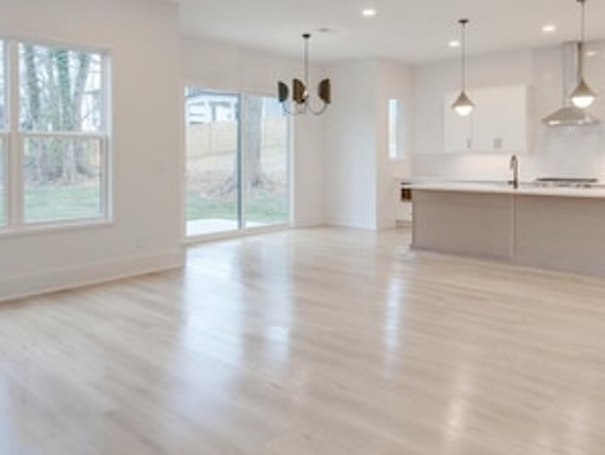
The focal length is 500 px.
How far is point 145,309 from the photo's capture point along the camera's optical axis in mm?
4551

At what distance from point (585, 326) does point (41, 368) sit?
12.9ft

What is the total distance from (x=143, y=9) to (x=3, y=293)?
11.0 ft

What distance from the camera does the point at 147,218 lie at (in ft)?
19.5

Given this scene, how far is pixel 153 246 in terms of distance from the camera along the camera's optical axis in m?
6.03

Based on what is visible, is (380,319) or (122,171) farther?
(122,171)

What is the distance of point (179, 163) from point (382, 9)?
321cm

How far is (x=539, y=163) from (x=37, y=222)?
739cm

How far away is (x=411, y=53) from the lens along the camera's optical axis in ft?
27.8

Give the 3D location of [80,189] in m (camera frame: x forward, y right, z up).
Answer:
(5.45, -2.40, 0.45)

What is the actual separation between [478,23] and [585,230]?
301 cm

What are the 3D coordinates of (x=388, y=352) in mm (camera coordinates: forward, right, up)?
(3527, 595, -818)

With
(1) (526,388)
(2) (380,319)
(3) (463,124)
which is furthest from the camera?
(3) (463,124)

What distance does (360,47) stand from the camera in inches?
315

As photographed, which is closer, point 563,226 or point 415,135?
point 563,226

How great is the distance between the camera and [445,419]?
8.76ft

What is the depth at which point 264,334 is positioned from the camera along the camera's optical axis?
3903 millimetres

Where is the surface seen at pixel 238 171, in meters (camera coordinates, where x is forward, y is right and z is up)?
(8.40, -1.07, 1.01)

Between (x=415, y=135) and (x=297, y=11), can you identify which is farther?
(x=415, y=135)

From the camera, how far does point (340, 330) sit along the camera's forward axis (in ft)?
13.0

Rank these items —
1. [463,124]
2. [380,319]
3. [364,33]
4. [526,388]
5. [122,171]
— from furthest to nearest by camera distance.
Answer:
[463,124] > [364,33] > [122,171] > [380,319] > [526,388]

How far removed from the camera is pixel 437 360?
3386 mm

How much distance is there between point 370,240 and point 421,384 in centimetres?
506
